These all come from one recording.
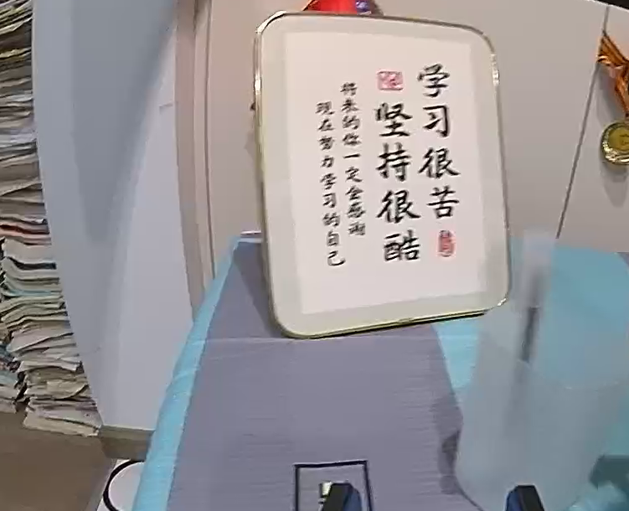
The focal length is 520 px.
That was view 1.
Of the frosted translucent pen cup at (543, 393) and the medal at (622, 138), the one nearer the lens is the frosted translucent pen cup.
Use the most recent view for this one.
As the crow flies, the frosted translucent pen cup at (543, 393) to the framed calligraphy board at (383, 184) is 222mm.
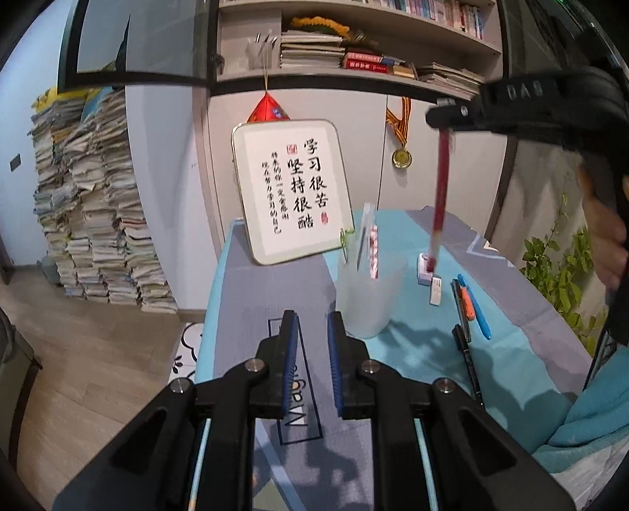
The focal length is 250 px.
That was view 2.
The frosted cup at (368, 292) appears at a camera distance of 240mm.
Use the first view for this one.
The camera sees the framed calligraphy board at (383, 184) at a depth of 372mm.
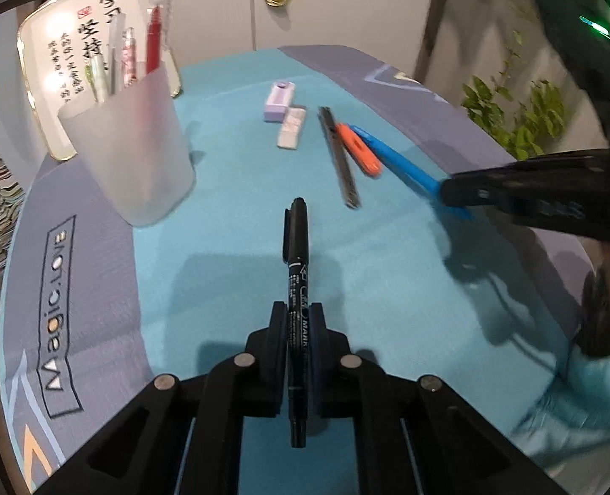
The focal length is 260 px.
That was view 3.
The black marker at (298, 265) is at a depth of 128mm.
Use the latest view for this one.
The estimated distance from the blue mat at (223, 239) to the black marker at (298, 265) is 54mm.
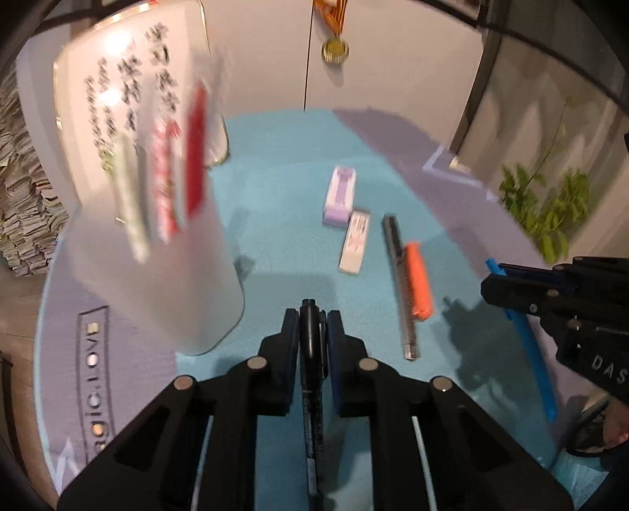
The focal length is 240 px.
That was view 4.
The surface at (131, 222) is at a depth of 93mm.
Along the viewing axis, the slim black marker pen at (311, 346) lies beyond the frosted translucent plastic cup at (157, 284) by 31mm.
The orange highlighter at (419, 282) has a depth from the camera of 168mm.
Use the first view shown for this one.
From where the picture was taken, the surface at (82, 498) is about 824mm away.
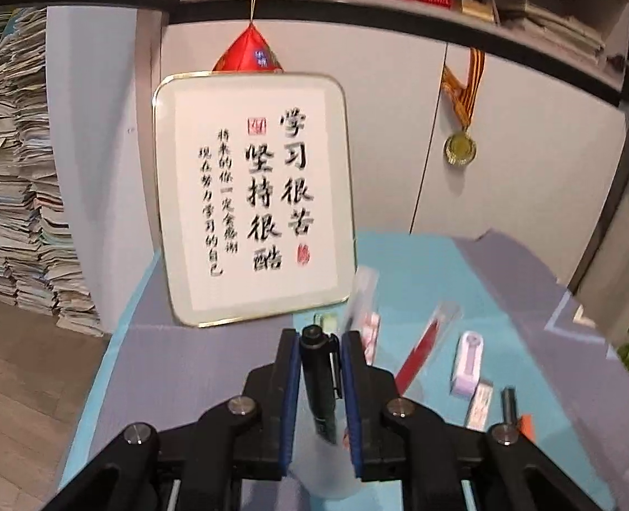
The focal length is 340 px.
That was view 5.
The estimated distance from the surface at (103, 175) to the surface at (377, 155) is 543mm.
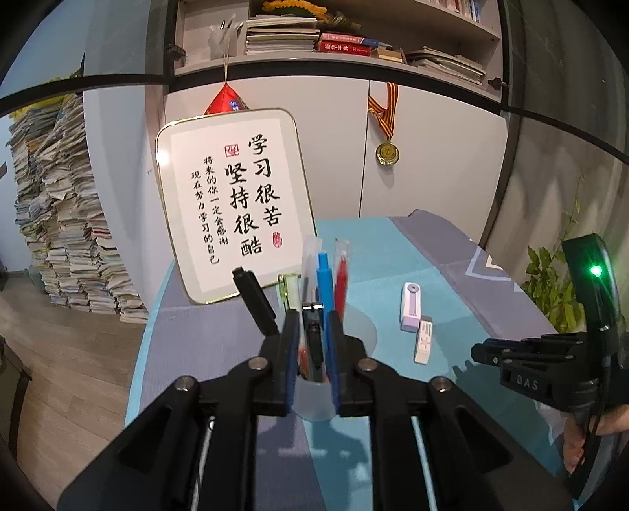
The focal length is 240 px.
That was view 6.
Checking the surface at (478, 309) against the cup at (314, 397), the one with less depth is the cup at (314, 397).
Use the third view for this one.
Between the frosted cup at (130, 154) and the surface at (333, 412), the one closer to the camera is the surface at (333, 412).
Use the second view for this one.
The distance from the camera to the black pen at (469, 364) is 227mm.
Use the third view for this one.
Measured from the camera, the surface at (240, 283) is 138mm away.
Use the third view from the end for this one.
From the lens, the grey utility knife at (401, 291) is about 169mm away.
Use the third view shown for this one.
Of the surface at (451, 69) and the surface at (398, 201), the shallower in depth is the surface at (398, 201).
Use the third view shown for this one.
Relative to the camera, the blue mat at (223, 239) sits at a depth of 153mm.
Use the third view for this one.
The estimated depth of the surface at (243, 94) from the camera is 259mm.
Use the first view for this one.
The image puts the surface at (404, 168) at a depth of 376mm.
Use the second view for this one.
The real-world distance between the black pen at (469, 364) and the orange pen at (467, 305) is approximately 105mm.
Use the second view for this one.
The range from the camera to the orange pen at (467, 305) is 306mm.
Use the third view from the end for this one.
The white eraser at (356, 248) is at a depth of 182mm.
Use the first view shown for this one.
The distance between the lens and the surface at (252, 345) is 353mm.
